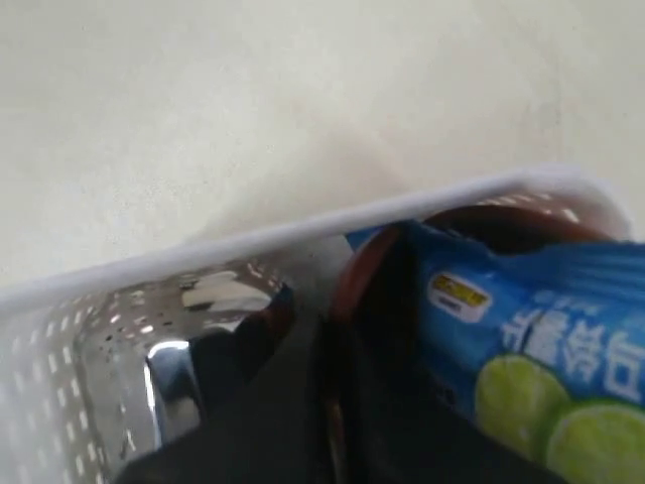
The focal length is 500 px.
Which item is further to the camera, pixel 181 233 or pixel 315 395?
pixel 181 233

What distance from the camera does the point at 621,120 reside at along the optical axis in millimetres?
193

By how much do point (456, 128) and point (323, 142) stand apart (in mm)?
50

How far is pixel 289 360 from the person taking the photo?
90 mm

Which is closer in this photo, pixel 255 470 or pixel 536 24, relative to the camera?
pixel 255 470

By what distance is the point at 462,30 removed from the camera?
184mm

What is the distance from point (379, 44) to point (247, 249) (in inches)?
3.49

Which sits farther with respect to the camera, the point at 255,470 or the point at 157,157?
the point at 157,157

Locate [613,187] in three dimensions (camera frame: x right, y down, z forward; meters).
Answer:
(0.113, -0.014, 0.195)

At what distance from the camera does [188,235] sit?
17.8cm

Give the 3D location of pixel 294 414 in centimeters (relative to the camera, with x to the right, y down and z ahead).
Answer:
(-0.4, 2.8, 7.2)

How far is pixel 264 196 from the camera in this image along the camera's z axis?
0.180 m

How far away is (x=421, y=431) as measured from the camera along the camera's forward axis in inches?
2.67

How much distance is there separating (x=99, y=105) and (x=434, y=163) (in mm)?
121

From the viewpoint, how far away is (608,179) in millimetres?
194

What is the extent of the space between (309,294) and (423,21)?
0.108 metres

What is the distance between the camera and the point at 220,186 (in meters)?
0.178

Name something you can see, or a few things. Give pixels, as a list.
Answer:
- steel mug (166, 369)
